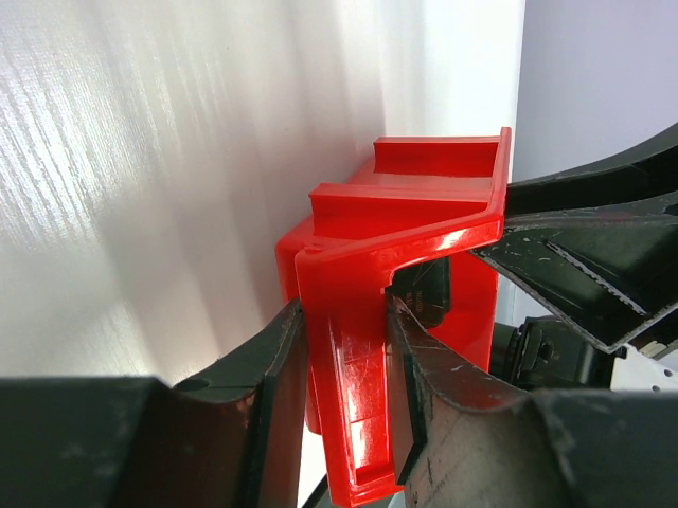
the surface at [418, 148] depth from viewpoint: 23.2cm
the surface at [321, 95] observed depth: 21.0cm
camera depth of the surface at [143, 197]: 14.1cm
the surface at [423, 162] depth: 23.4cm
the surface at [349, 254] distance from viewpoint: 12.2cm
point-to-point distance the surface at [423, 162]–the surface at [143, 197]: 15.0cm
